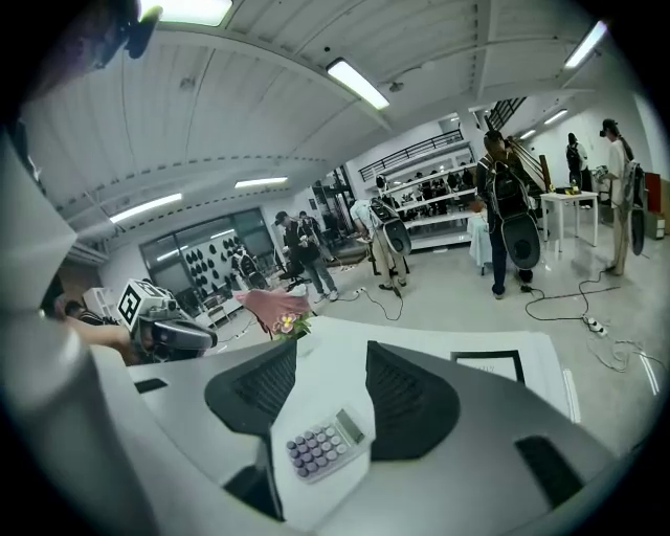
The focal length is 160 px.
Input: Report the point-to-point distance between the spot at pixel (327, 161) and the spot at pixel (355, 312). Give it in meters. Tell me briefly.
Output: Just about 4.07 m.
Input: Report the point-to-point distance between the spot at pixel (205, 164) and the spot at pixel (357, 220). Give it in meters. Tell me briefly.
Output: Just about 2.70 m.
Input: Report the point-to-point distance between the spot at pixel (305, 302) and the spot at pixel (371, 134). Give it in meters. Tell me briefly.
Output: Just about 3.92 m.
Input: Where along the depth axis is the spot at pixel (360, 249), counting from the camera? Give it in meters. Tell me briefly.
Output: About 4.78 m from the camera.
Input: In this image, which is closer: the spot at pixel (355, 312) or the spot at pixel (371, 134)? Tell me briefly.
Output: Looks like the spot at pixel (355, 312).
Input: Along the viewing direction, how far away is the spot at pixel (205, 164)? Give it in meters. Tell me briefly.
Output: Maybe 1.93 m.
